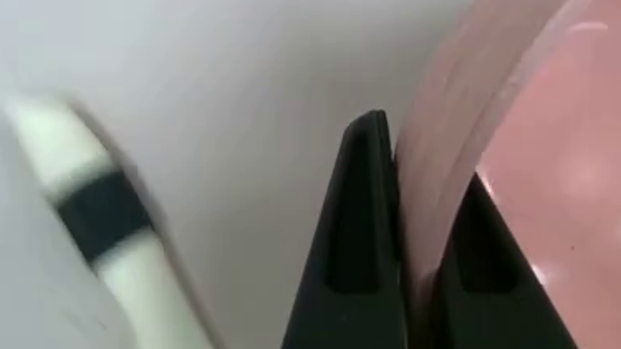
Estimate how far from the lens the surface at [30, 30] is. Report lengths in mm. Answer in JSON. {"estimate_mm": 205}
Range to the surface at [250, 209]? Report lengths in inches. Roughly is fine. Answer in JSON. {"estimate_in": 8}
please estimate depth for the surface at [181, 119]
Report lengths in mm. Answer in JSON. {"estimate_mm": 207}
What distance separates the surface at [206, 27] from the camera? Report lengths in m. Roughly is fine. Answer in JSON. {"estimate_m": 0.22}
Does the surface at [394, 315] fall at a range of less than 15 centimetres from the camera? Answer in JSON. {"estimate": true}
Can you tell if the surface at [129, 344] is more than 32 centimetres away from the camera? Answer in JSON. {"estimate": false}
